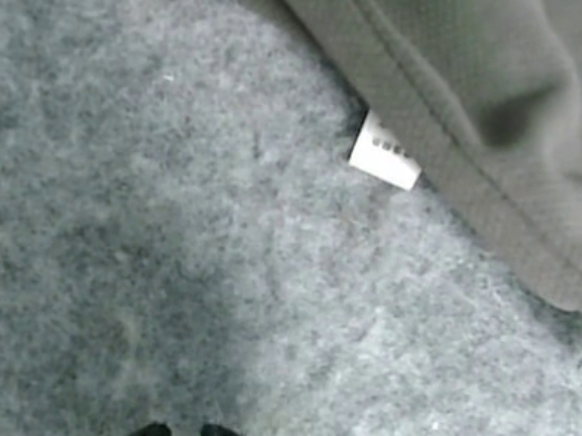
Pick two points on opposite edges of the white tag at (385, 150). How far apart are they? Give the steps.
Actual size ≈ 1.4 cm
Opposite edges: (357, 137), (418, 165)
Size in the image = √((418 − 357)² + (165 − 137)²) = 67 px
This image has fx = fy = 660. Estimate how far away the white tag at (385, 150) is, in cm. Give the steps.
Depth = focal length × actual size ÷ size in the image = 660 × 1.4 ÷ 67 = 13.8 cm
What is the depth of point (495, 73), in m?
0.138
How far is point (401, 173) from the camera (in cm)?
13.7
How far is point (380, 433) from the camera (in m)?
0.134
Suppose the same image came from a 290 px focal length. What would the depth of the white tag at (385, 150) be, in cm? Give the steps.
Depth = focal length × actual size ÷ size in the image = 290 × 1.4 ÷ 67 = 6.1 cm
